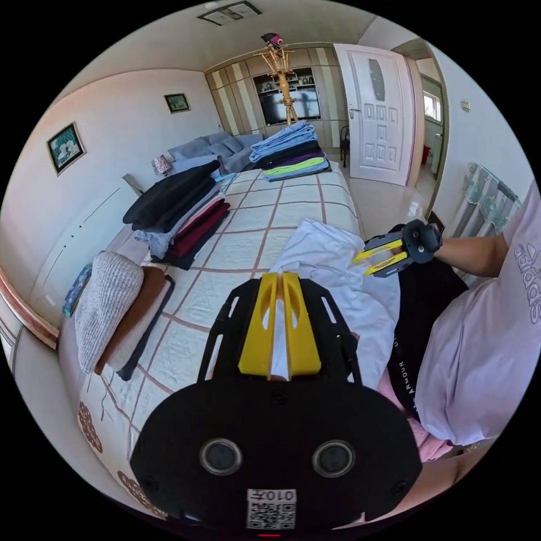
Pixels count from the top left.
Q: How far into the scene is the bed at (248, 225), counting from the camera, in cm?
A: Roughly 65.4 centimeters.
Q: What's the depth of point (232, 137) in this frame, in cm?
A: I'd say 267.6 centimeters.
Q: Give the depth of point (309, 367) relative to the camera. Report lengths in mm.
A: It's roughly 61 millimeters from the lens.
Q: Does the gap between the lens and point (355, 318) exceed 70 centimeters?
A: No
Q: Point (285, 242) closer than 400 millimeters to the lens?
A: No
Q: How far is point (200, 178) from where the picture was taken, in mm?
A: It's roughly 507 millimeters from the lens.
